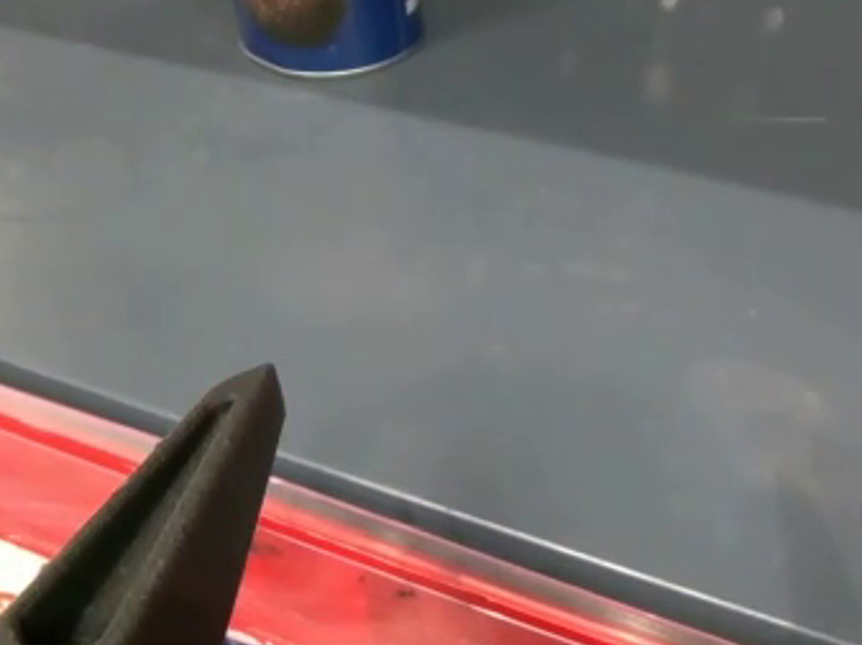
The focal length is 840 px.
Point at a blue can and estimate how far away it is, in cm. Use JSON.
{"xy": [328, 11], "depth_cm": 25.5}
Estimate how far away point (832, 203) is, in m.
0.226
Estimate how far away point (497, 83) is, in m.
0.264
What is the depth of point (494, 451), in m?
0.175
